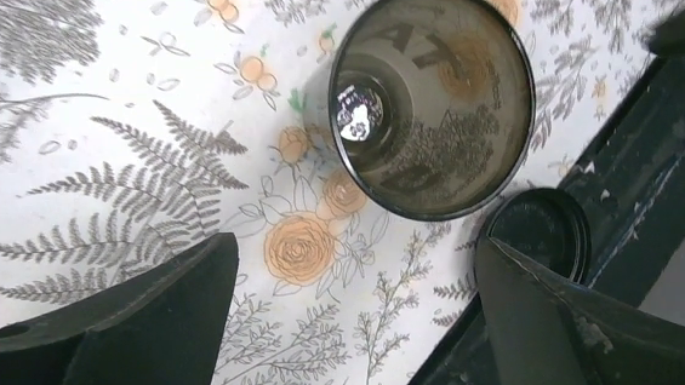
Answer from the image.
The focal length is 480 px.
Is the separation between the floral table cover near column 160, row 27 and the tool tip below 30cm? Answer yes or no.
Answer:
yes
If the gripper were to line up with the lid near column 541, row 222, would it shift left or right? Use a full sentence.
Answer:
Relative to my fingers, the lid near column 541, row 222 is on my right.
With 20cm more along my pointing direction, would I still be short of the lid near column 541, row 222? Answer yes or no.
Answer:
no
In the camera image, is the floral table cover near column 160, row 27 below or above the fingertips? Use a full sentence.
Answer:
The floral table cover near column 160, row 27 appears above the fingertips in the camera image.
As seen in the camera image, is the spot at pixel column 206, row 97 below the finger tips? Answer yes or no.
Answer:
No.
